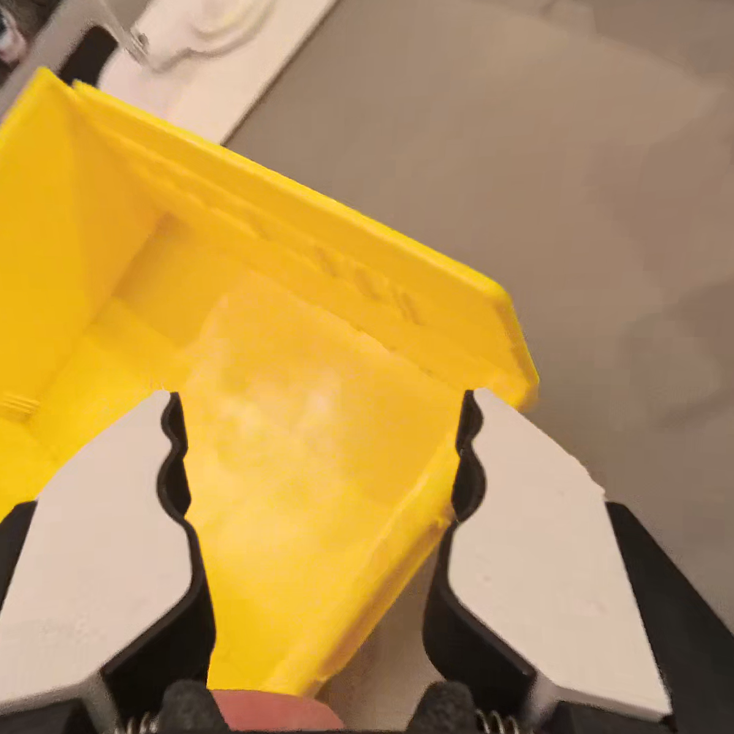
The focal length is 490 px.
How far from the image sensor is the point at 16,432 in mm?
312

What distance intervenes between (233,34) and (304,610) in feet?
1.274

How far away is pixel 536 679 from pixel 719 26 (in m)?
0.317

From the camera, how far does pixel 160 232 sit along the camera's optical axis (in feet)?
1.133

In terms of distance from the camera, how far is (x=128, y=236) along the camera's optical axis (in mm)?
333

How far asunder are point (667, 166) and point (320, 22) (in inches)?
9.58

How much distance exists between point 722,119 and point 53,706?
0.315 metres

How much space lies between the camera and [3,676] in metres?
0.052

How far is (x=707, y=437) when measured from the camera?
0.689 feet

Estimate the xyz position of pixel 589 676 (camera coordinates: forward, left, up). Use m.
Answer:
(0.059, -0.027, -0.039)

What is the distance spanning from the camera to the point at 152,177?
0.952ft

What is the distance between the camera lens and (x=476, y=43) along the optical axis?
0.314 m

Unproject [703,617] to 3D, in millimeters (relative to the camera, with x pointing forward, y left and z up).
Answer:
(69, -46, -36)

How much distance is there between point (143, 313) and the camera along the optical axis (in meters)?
0.327

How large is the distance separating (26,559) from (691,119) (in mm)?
307

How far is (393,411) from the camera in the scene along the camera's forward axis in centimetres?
25.3

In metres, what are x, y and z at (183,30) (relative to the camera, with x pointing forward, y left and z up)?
(0.401, 0.145, 0.249)
